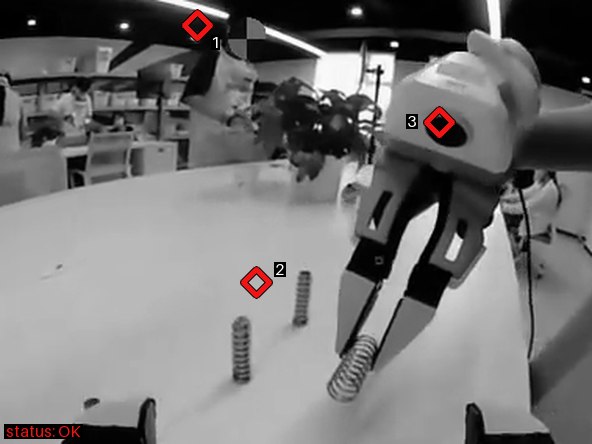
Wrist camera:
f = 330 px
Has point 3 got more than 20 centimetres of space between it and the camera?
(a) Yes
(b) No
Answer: b
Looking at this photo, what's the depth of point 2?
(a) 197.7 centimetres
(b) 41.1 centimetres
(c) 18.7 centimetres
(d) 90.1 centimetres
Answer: b
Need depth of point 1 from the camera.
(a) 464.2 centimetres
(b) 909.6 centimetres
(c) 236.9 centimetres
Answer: a
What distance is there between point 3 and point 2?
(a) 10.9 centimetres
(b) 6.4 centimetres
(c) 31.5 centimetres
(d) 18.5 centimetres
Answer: c
